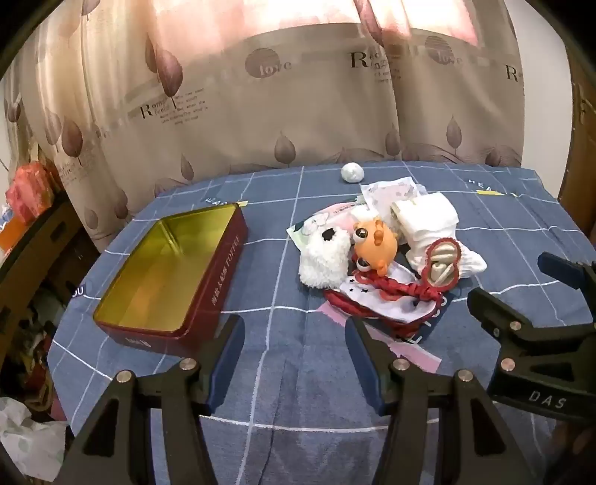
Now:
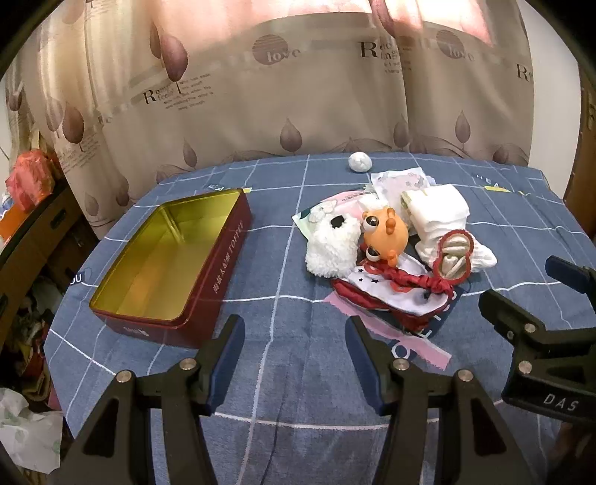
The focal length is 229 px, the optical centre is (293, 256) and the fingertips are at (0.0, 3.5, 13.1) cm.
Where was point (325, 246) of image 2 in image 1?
[317, 259]
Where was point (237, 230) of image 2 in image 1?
[234, 244]
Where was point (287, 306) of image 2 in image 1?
[281, 316]
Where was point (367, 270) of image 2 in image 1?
[358, 280]
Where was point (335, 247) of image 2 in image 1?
[326, 260]
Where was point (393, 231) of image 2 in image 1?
[381, 242]
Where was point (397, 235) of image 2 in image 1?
[386, 245]
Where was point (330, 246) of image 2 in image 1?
[321, 259]
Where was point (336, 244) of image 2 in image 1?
[327, 257]
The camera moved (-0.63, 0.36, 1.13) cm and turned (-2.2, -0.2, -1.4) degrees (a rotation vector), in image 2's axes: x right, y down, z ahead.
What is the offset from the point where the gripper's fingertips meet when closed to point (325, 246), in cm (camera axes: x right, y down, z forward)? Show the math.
Same point in image 1: (317, 259)
Lens distortion: small
Without the rotation = (317, 259) rotated by (2.2, 0.2, 1.4) degrees = (318, 251)
Parallax in x = 318 - 325 = -7 px, too small to triangulate
Estimated depth ≈ 21.4 cm
Right of the camera = (x - centre x) · depth / focal length = (325 - 293) · 21.4 / 229 = 3.0 cm
Down from the camera = (y - centre y) · depth / focal length = (246 - 256) · 21.4 / 229 = -0.9 cm
Offset = (right, down, depth) - fingertips = (3.0, -0.9, 21.4) - (0.0, 3.5, 13.1) = (3.0, -4.4, 8.3) cm
Is that point where the fingertips would close? no
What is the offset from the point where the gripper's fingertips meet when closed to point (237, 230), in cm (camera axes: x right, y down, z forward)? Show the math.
Same point in image 1: (234, 244)
Lens distortion: small
Without the rotation = (234, 244) rotated by (2.2, 0.2, 1.4) degrees = (235, 234)
Parallax in y = 234 - 230 = 4 px, too small to triangulate
Estimated depth ≈ 30.0 cm
Right of the camera ≈ -7.5 cm
Down from the camera ≈ -3.5 cm
Offset = (right, down, depth) - fingertips = (-7.5, -3.5, 30.0) - (0.0, 3.5, 13.1) = (-7.5, -7.0, 16.9) cm
Is that point where the fingertips would close? no
